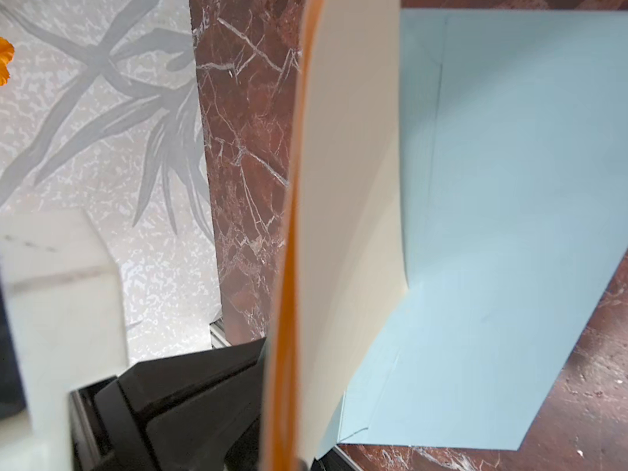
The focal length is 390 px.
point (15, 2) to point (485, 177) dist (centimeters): 56.9
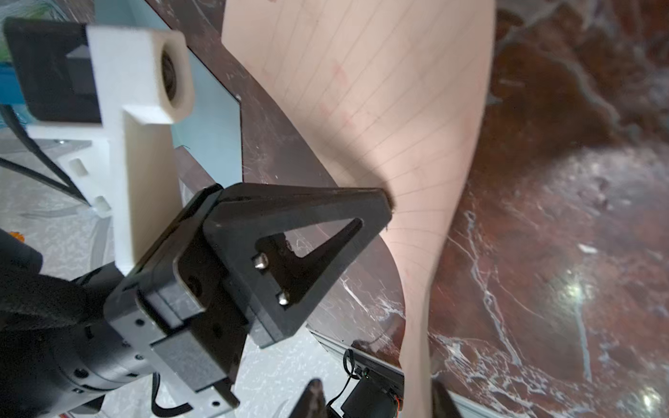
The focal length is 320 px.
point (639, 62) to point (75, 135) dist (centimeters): 16.6
